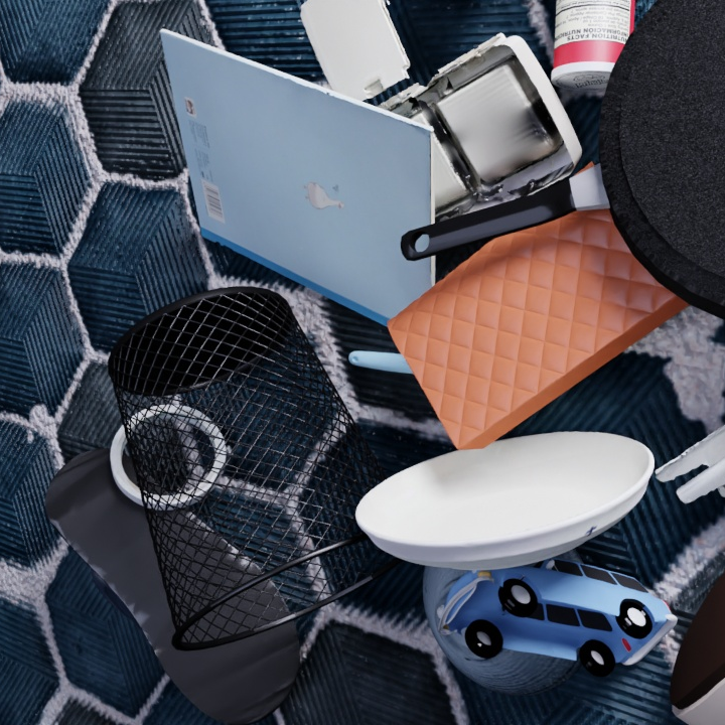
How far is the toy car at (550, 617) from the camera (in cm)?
57.6
